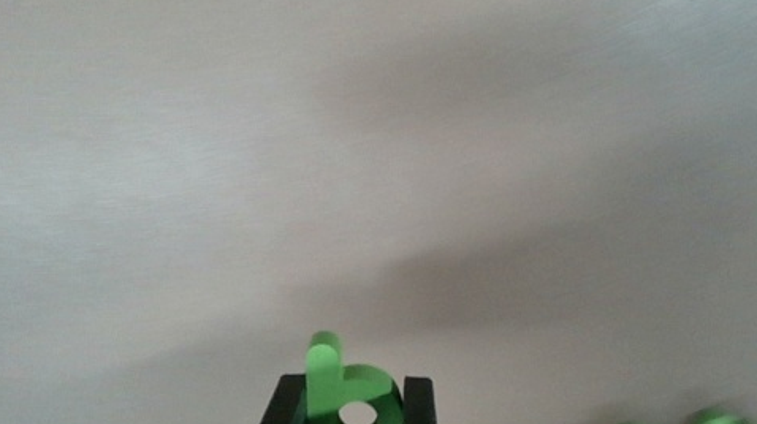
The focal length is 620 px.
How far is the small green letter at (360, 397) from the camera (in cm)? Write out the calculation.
Physical span ≈ 2.3 cm
Endpoints: (308, 397), (399, 397)
Span in the image = 399 - 308 = 91 px
Distance = focal length * physical span / span in the image = 620 * 2.3 / 91 = 15.7 cm
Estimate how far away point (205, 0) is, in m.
0.213
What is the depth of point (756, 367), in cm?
23.5
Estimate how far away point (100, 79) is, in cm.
21.6
